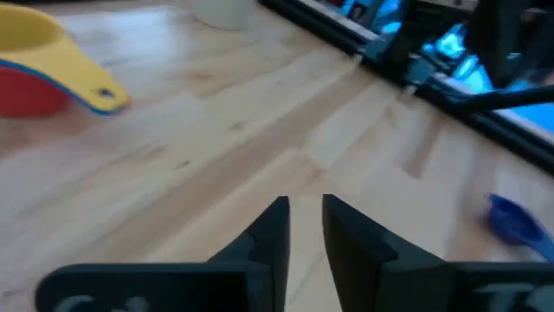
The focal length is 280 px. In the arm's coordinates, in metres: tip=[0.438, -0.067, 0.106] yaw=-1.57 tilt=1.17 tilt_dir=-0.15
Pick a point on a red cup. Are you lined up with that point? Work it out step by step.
Red cup: pixel (25, 94)
Going straight down, the gripper lands at: (237, 308)
Error right in the picture ≈ -0.191 m
Error up in the picture ≈ 0.128 m
Picture right, in the arm's axes = (cos(yaw), sin(yaw)) = (cos(-1.57), sin(-1.57)) = (0.001, -1.000)
Picture up, in the arm's axes = (-sin(yaw), cos(yaw)) = (1.000, 0.001)
Move = error right × picture right + error up × picture up = -0.191 × (0.001, -1.000) + 0.128 × (1.000, 0.001) = (0.128, 0.191) m
Goal = tip + move = (0.438, -0.067) + (0.128, 0.191) = (0.566, 0.124) m
Distance to move = √(0.128² + 0.191²) = 0.230 m
Lined up (within 0.02 m)? 0.230 ≥ 0.02, so no
